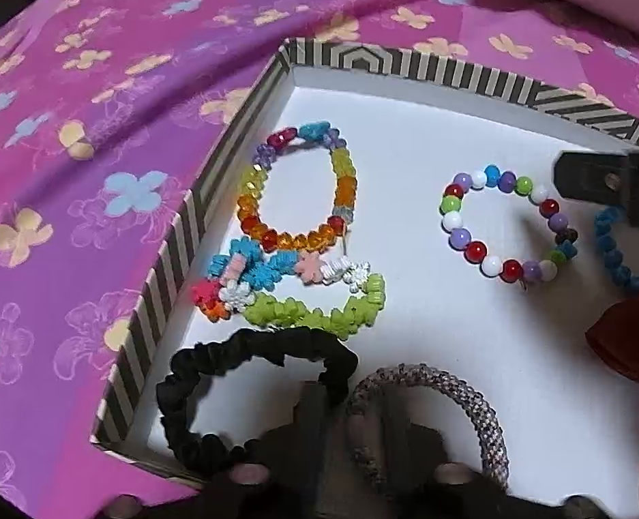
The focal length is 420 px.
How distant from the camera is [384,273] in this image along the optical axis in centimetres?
17.7

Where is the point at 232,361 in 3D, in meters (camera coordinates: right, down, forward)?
(-0.033, 0.038, 0.151)

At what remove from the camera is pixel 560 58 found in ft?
0.973

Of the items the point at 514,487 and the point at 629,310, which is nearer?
the point at 514,487

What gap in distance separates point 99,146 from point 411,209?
183 millimetres

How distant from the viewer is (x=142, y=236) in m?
0.194

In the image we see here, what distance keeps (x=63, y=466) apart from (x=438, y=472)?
5.88 inches

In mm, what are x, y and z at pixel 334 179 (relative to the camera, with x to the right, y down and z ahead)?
(7, -40, 207)

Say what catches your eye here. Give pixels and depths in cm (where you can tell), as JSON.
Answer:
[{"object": "pinkish braided hair tie", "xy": [436, 414]}, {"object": "blue bracelet", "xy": [634, 251]}, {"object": "black scrunchie", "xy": [252, 394], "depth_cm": 14.9}, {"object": "flower bracelet", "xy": [313, 298]}, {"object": "rainbow crystal bracelet", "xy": [296, 192]}, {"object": "multicolour bead bracelet", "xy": [511, 224]}]

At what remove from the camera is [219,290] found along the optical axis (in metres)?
0.162

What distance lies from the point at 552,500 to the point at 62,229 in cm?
26.4

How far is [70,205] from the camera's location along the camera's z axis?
20.6cm

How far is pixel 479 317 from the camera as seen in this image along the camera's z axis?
165mm

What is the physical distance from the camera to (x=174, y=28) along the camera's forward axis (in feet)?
1.057

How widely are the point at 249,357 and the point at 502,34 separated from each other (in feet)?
1.123

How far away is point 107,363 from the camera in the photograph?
6.28 inches

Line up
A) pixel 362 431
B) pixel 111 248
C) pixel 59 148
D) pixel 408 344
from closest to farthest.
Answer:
1. pixel 362 431
2. pixel 408 344
3. pixel 111 248
4. pixel 59 148

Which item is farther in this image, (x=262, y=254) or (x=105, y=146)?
(x=105, y=146)
